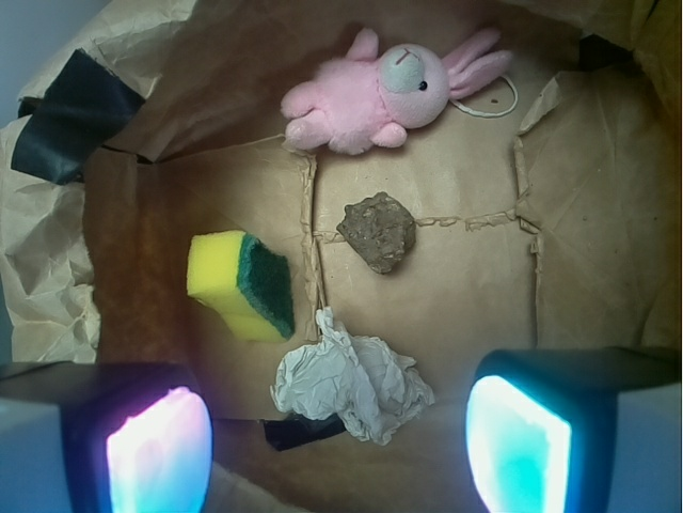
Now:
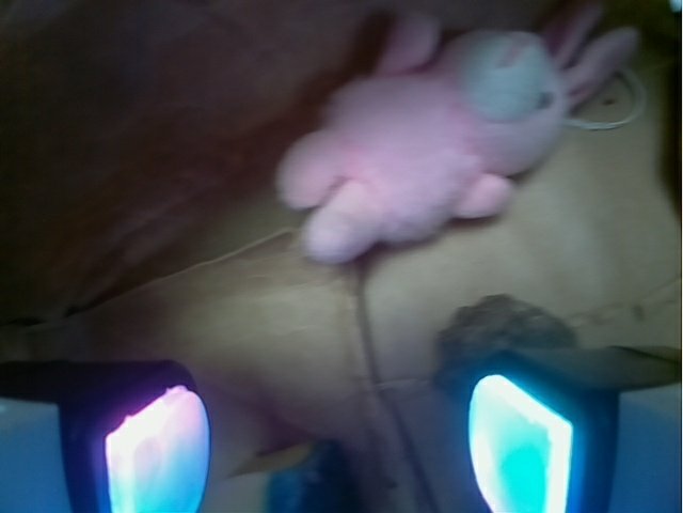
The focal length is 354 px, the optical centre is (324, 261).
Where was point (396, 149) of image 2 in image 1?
[342, 99]
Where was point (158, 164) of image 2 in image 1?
[222, 83]
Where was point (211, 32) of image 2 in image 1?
[262, 22]
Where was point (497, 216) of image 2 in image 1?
[402, 151]
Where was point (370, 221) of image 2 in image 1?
[322, 134]
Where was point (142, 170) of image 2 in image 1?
[214, 85]
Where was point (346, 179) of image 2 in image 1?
[315, 108]
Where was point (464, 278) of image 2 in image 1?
[375, 184]
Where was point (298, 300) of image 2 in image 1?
[282, 177]
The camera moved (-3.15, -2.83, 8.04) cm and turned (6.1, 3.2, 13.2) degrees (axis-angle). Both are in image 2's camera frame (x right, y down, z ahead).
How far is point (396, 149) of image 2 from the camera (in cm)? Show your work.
In image 1: (342, 99)
Lens distortion: small
Corrected for the turn = (342, 99) rotated by (-6.1, -3.2, -13.2) degrees = (290, 145)
Disparity in x = 290 - 396 = -106 px
Pixels from centre = 290 - 324 = -34 px
Depth = (focal length * move right - pixels from centre * move ahead) / disparity = (354 * (-3.15) - (-34) * 8.04) / (-106) = (-1115.1 - (-273.36)) / (-106) = -841.74 / (-106) = 7.9 cm
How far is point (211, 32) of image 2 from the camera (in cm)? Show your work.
In image 1: (262, 22)
Lens distortion: too large to triangulate
Estimated depth ≈ 7.0 cm
